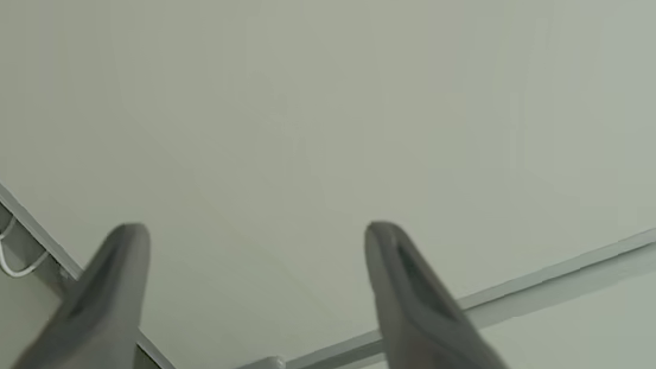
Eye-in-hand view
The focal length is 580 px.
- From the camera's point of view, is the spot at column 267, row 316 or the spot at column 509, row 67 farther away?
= spot at column 267, row 316
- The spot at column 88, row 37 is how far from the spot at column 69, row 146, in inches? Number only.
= 5.7
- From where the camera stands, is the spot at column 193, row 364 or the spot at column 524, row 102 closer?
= spot at column 524, row 102
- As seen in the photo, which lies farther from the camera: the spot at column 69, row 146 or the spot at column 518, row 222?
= spot at column 518, row 222
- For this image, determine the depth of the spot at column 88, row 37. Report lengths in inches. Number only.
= 24.7
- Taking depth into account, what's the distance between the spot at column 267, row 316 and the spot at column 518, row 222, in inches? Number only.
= 15.2
